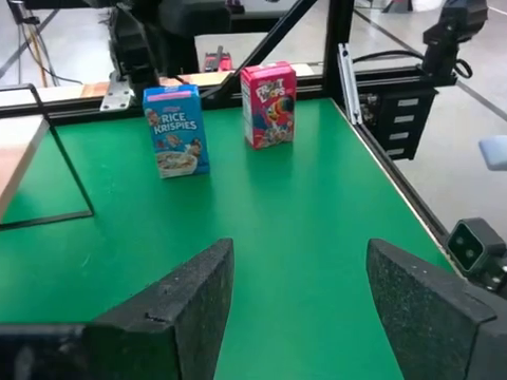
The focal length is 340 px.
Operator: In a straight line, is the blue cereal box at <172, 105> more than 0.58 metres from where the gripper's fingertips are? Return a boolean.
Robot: false
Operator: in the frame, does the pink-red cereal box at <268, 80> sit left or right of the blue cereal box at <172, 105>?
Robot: right
